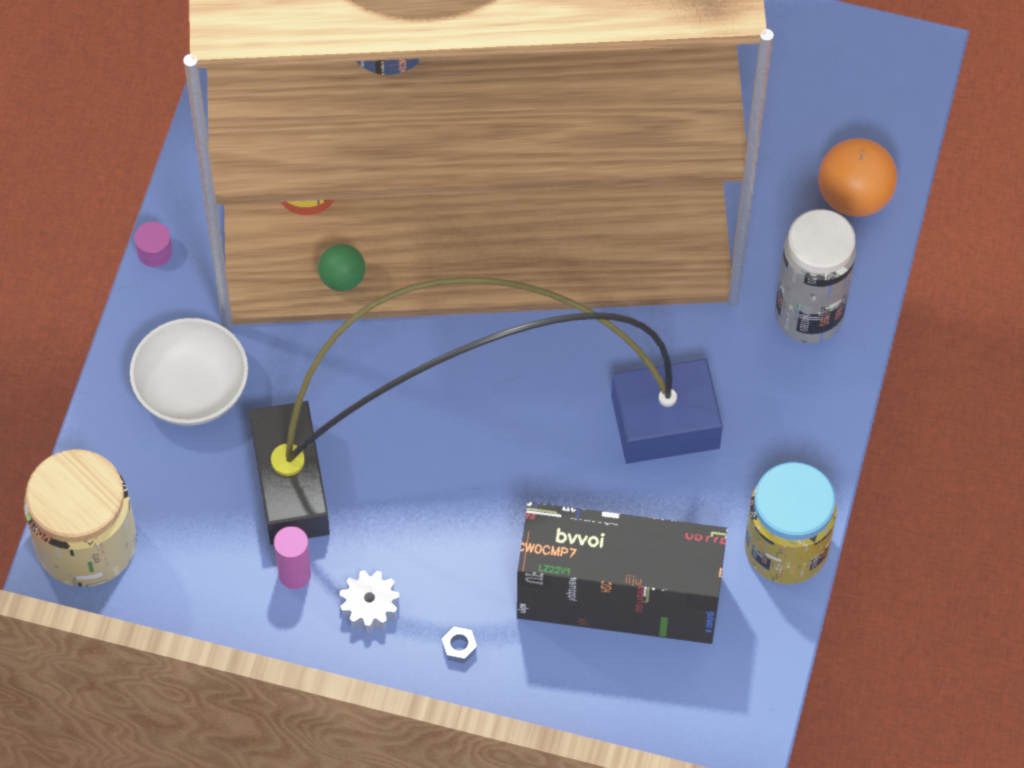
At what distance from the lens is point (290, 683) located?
2.77 m

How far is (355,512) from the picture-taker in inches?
123.16

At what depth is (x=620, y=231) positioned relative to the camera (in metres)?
3.24

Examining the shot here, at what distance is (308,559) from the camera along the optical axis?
306.5cm

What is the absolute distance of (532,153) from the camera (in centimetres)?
302.8

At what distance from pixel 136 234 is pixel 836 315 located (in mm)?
630

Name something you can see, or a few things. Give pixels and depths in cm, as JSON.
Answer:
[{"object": "bowl", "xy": [189, 371], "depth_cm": 318.5}, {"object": "ball", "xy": [341, 267], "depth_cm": 317.8}]

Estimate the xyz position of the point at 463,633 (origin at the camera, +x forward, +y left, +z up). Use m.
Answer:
(3.062, 0.041, -0.213)

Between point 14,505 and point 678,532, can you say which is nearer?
point 678,532

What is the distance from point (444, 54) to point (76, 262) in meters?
1.41

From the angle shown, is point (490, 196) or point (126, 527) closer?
point (126, 527)

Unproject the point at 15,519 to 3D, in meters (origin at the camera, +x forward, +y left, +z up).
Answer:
(4.013, 0.555, -0.152)

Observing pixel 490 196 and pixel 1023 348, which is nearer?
pixel 490 196

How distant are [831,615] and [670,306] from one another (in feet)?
2.75

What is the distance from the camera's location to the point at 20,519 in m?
4.01

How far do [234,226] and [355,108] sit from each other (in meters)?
0.25

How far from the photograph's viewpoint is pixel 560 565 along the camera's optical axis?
299.6cm

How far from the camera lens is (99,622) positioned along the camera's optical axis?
2787 millimetres
